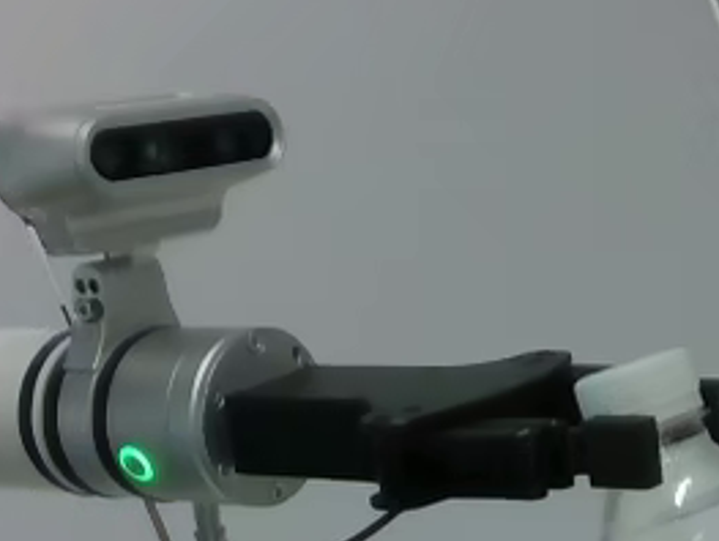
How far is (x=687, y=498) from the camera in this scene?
16.93 inches

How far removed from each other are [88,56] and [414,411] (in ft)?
1.652

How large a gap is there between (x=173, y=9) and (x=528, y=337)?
267 mm

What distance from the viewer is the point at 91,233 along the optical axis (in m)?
0.549

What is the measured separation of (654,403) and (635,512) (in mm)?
30

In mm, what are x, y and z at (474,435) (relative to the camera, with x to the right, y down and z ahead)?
(31, 46, 454)

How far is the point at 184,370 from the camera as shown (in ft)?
1.749

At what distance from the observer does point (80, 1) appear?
91.9cm

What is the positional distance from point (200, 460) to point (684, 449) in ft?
0.532

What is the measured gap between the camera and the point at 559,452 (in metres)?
0.450

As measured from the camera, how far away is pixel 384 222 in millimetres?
939

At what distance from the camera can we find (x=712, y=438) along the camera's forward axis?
449mm

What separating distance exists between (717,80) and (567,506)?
271 millimetres

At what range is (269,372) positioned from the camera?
534 mm

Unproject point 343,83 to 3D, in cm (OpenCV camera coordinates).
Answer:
(-0.9, -10.4, 94.0)

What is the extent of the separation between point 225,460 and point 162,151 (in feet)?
0.333

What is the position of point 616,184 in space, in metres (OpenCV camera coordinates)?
(0.150, -0.051, 0.966)

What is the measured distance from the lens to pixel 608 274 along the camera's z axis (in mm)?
961
